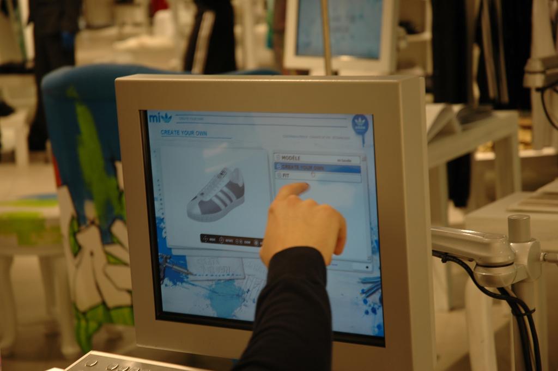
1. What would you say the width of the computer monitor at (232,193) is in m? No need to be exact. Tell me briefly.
Something like 0.4m.
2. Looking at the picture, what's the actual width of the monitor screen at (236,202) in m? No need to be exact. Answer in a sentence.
That'd be about 0.3m.
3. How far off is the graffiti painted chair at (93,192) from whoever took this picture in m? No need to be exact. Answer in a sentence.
I'd estimate 3.2m.
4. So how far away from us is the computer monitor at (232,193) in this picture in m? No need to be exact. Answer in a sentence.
The computer monitor at (232,193) sits about 1.6m away.
